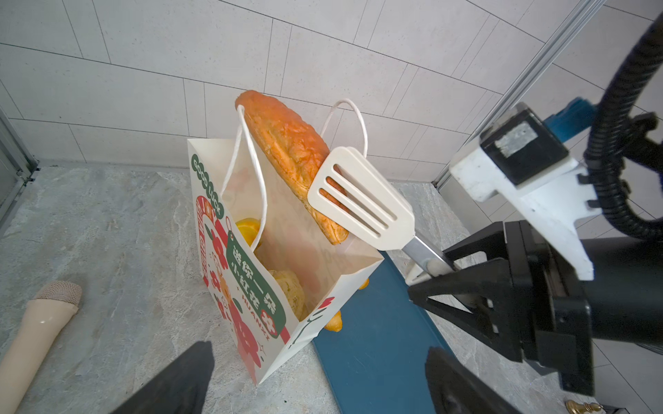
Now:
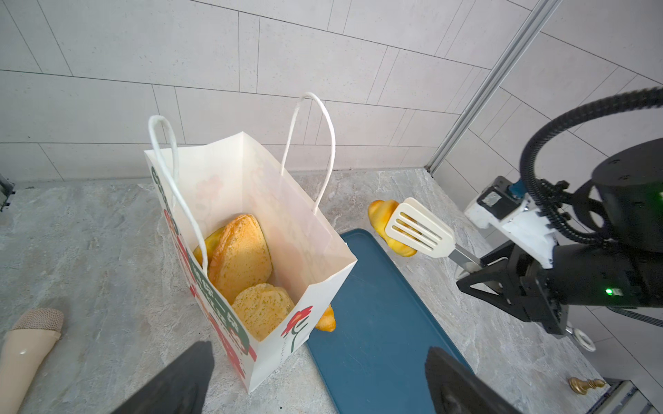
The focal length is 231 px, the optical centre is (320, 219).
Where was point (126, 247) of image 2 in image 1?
[143, 232]
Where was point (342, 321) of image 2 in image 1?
[348, 323]
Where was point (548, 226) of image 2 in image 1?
moved
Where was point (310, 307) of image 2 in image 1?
[332, 298]
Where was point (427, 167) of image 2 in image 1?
[434, 182]
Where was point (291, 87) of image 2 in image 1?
[313, 93]
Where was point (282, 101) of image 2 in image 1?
[303, 106]
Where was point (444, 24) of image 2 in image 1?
[463, 48]
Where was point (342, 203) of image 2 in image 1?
hidden
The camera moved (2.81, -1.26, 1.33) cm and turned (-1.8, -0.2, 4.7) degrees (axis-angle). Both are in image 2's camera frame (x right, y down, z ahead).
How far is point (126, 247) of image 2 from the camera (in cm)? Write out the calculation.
Same point in image 1: (143, 232)
Lens distortion: small
Corrected for the turn = (143, 232) rotated by (1.8, 0.2, -4.7) degrees = (146, 239)
Disparity in x = 146 − 126 = 20 px
Pixels from centre = 146 − 320 = -174 px
Depth = (focal length × move right − pixels from centre × move ahead) / disparity = (231 × 2.81 − (-174) × 1.33) / 20 = (649.11 − (-231.42)) / 20 = 880.53 / 20 = 44.0 cm
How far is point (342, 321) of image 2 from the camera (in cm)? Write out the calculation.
Same point in image 1: (348, 323)
Lens distortion: small, but non-square pixels can throw off triangulation
Estimated depth ≈ 44.1 cm
